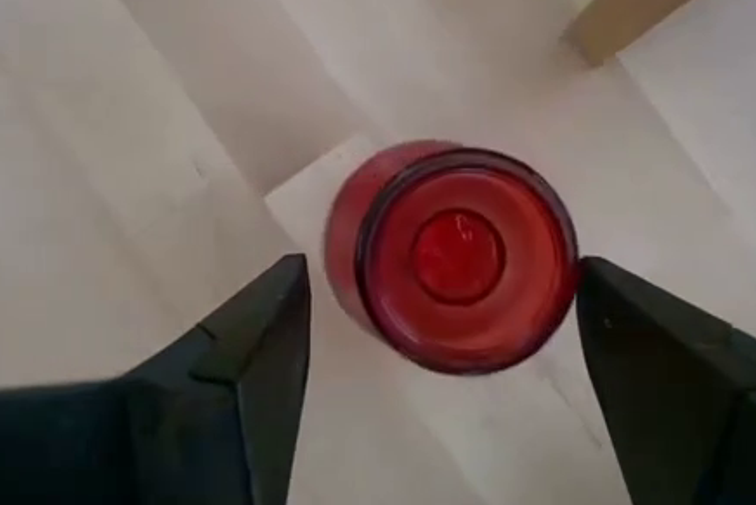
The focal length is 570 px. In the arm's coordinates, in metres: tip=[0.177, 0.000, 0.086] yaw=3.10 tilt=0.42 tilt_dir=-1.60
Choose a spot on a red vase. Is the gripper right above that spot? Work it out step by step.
Red vase: pixel (451, 238)
Where the gripper would land: (459, 292)
Error right in the picture ≈ -0.001 m
Error up in the picture ≈ 0.010 m
Picture right, in the arm's axes = (cos(yaw), sin(yaw)) = (cos(3.10), sin(3.10)) = (-0.999, 0.042)
Picture up, in the arm's axes = (-sin(yaw), cos(yaw)) = (-0.042, -0.999)
Move = error right × picture right + error up × picture up = -0.001 × (-0.999, 0.042) + 0.010 × (-0.042, -0.999) = (0.001, -0.010) m
Goal = tip + move = (0.177, 0.000) + (0.001, -0.010) = (0.178, -0.010) m
Length of the move = √(0.001² + (-0.010)²) = 0.010 m
Lined up (within 0.02 m)? 0.010 < 0.02, so yes
